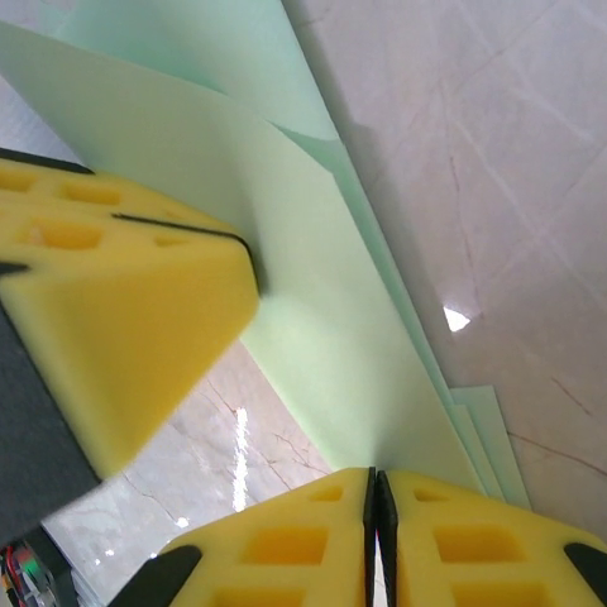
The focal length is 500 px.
The paper at [330, 342] is the target. How far do I shift sideways and vertically to align? Just 9 mm to the left and 29 mm up.
How far does the arm still need to advance before the fingertips are even with the paper at [330, 342]? Around 7 mm forward.
